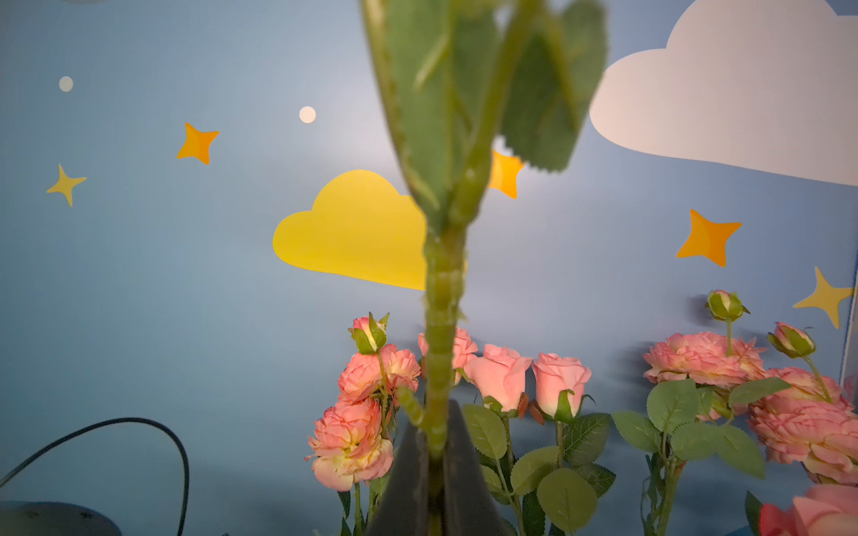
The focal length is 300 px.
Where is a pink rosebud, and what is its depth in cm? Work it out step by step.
Pixel: (561, 373)
Edges: (551, 415), (564, 358)
Apparent span = sqrt((564 - 551)**2 + (415 - 358)**2) = 58 px
True span ~ 5.4 cm
Distance = focal length * true span / apparent span = 300 * 5.4 / 58 = 27.9 cm
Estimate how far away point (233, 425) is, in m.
0.410
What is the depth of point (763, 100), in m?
0.360
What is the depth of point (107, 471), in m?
0.427
